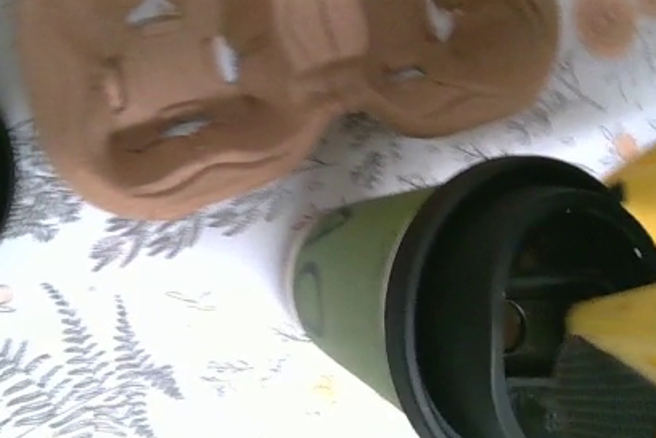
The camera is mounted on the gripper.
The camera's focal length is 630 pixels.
The up/down move of the end effector in its own frame that lines it up with the carrier @ 290,41 is 3 mm up.
Compared with the fingertips, the carrier @ 290,41 sits off to the side by 14 mm to the right.
Counting only the direction the gripper points, the carrier @ 290,41 is ahead of the jaw tips by 154 mm.
